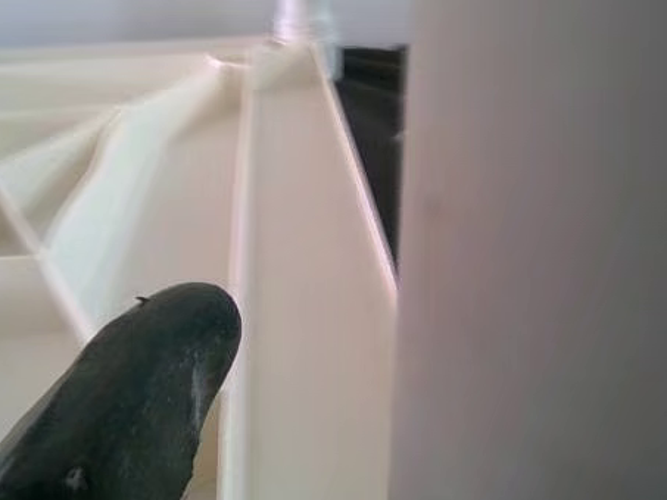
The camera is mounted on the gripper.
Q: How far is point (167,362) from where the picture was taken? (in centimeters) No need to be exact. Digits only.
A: 7
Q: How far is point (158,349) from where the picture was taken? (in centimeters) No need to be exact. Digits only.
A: 7
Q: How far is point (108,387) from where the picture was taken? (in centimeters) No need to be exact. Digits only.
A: 7
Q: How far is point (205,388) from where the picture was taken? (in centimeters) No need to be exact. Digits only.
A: 10
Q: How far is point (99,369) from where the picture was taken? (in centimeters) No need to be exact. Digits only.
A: 7
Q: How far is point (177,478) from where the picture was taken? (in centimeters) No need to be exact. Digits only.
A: 10
